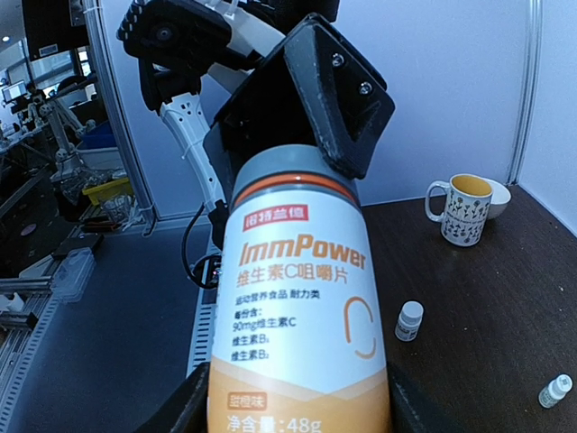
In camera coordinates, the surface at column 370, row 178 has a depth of 0.725 meters.
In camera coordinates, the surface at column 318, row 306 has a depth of 0.070 meters.
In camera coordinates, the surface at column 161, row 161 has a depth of 0.650 meters.
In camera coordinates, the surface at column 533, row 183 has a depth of 0.668 meters.
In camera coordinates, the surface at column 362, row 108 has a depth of 0.150 meters.
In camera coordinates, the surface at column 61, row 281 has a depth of 0.492 meters.
